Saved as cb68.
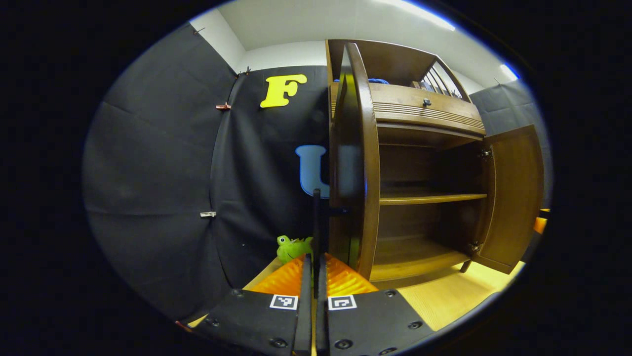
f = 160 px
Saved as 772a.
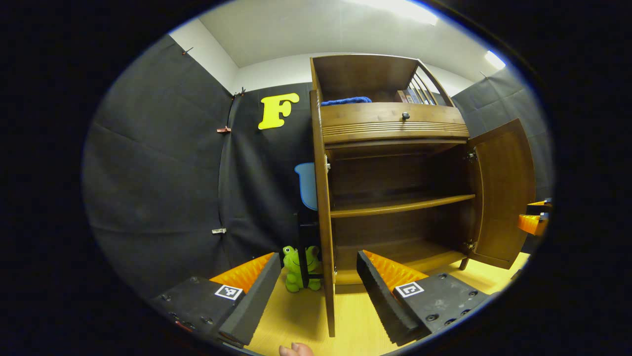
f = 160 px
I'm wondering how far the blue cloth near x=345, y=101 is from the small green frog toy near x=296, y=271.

Around 73.8 cm

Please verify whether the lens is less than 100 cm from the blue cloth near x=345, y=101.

Yes

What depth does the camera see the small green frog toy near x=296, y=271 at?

Around 50.0 cm

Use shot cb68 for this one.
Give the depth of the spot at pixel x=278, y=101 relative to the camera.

Around 83.0 cm

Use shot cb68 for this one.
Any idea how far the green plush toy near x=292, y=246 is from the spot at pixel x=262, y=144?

Around 63.8 cm

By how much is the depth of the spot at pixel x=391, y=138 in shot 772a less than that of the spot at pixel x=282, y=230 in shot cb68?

42.1 cm

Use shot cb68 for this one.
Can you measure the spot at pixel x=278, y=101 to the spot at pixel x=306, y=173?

Around 53.4 cm

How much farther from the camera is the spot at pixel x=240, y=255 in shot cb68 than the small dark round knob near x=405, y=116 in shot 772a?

41.6 cm

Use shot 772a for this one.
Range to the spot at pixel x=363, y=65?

Around 58.5 cm

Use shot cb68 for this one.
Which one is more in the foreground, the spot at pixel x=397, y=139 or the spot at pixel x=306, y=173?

The spot at pixel x=397, y=139

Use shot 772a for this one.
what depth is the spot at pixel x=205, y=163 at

Around 72.8 cm

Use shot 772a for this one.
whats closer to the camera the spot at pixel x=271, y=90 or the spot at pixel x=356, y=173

The spot at pixel x=356, y=173

